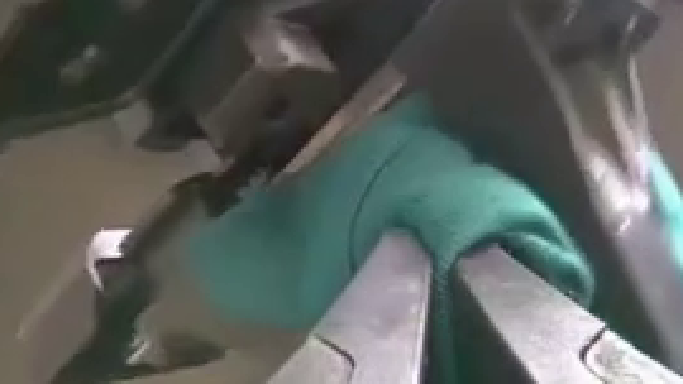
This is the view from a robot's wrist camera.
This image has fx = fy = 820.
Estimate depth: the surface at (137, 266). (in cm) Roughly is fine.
16 centimeters

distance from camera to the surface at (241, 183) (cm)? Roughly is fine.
15 centimeters

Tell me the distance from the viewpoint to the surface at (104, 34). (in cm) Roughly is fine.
12 centimeters

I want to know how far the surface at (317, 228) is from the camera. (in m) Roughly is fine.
0.13 meters

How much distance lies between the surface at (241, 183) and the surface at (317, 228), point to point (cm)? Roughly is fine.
3 centimeters

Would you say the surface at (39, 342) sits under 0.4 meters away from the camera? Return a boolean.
True

